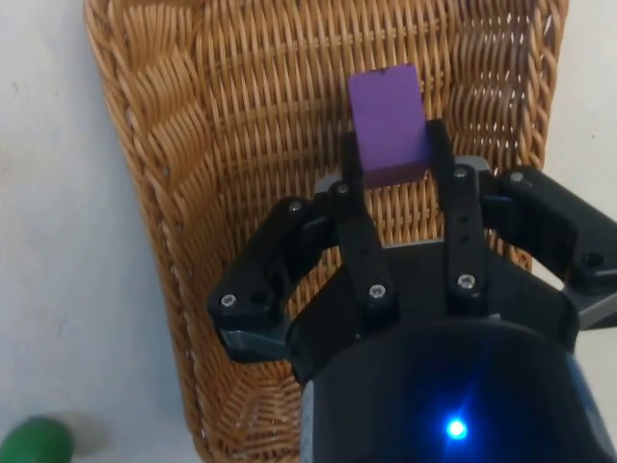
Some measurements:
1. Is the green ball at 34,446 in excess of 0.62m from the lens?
no
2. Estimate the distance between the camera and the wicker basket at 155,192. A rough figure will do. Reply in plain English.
Depth: 0.27m.
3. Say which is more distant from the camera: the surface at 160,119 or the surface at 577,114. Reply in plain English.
The surface at 577,114, by depth.
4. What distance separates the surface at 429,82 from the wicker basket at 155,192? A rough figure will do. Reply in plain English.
They're about 0.16m apart.
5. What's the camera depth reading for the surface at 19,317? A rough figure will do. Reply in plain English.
0.35m from the camera.
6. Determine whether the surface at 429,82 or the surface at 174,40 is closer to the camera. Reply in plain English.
That would be the surface at 174,40.
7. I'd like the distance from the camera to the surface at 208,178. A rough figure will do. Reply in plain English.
It's roughly 0.31m from the lens.
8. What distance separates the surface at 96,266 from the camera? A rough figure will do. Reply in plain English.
About 0.35m.
